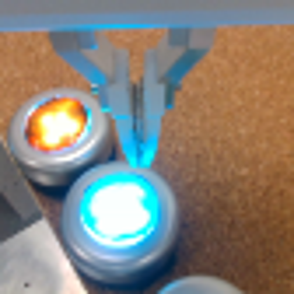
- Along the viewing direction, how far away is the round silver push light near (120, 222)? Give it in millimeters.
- about 196 millimetres
